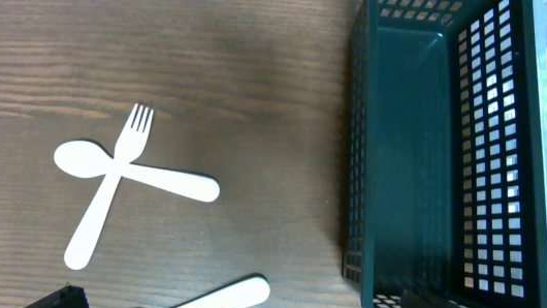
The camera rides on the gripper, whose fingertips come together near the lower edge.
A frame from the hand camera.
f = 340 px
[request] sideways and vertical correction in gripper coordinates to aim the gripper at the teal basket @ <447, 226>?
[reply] Move the gripper 19.7 centimetres to the right and 10.0 centimetres down.
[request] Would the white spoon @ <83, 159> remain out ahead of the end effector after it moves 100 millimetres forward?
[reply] yep
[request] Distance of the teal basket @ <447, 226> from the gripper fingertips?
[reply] 29.6 centimetres, roughly.
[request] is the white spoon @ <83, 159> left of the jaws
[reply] yep
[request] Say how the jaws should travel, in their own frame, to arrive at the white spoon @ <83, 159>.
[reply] Using the gripper's own axes, the move from the fingertips to the white spoon @ <83, 159> is 14.8 centimetres to the left, 4.4 centimetres down and 22.5 centimetres forward.
